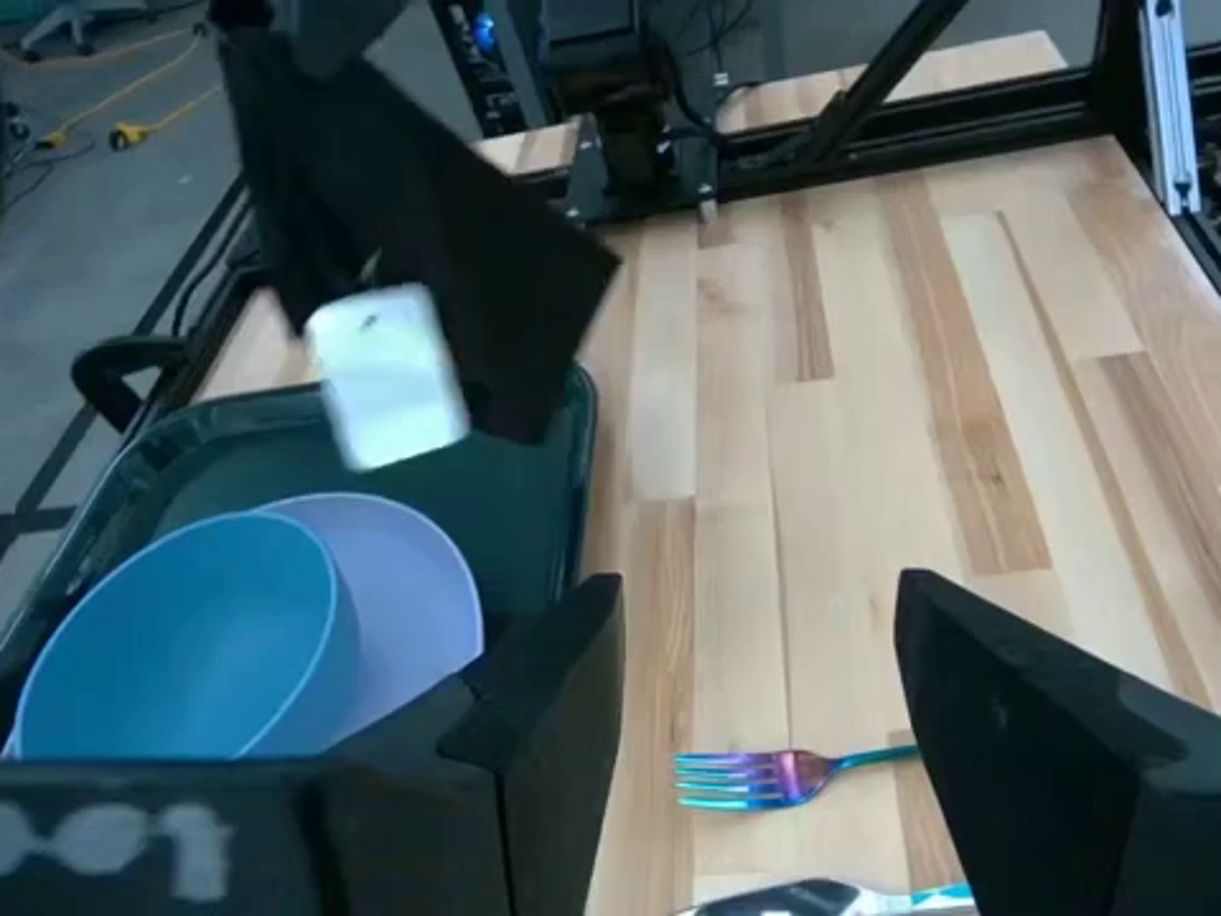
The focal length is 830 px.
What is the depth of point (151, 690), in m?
0.411
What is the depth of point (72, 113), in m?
3.728
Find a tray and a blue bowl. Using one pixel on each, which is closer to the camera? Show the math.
Tray: at (237, 454), depth ~ 57.6 cm
Blue bowl: at (197, 665), depth ~ 42.5 cm
Comparison: 42.5 < 57.6
Closer to the camera: blue bowl
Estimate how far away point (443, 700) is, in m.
0.070
